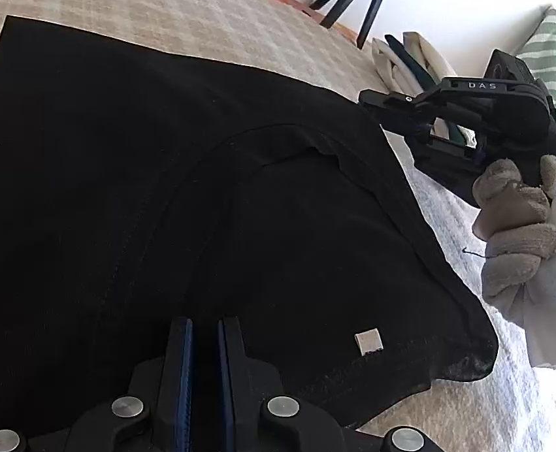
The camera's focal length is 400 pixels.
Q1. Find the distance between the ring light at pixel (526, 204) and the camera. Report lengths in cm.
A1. I can't tell, because I don't see any ring light.

